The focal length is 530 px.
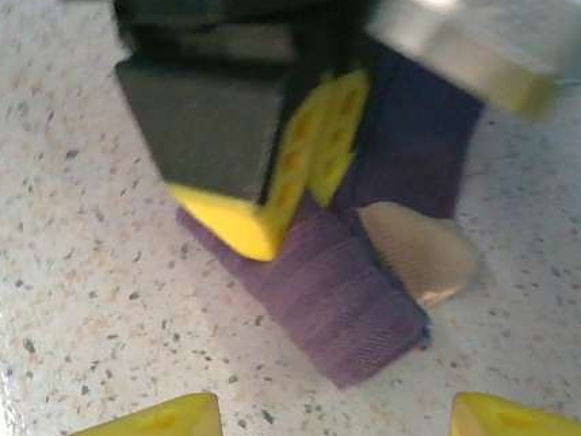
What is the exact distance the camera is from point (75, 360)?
0.187m

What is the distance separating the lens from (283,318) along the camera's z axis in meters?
0.168

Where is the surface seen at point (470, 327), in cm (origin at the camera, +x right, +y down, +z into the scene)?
(7.1, 4.3, 20.3)

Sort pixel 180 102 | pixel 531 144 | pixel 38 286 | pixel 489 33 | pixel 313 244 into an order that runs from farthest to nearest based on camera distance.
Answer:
pixel 531 144
pixel 38 286
pixel 313 244
pixel 180 102
pixel 489 33

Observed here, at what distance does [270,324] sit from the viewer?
0.647 feet

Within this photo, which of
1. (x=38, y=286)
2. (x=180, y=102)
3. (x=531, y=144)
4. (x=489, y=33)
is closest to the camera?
(x=489, y=33)

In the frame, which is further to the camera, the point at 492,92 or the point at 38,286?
the point at 38,286

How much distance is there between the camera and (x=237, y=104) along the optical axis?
5.11 inches

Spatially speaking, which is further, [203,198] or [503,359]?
[503,359]

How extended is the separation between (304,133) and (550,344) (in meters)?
0.138

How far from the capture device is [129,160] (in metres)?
0.213

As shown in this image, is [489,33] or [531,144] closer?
[489,33]

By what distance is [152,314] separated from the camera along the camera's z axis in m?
0.195

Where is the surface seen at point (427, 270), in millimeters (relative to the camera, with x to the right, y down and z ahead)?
(52, 20, 198)

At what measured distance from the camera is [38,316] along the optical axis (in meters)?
0.191

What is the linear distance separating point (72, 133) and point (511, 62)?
17.7 cm

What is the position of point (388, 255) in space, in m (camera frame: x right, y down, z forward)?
(0.037, 0.014, 0.197)

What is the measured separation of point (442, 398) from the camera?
19.3 cm

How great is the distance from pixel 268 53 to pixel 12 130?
13.5cm

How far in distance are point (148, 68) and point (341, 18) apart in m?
0.053

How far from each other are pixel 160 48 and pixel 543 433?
13.0cm

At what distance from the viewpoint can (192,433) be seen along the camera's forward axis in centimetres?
7.8

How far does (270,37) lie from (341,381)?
10.4 cm
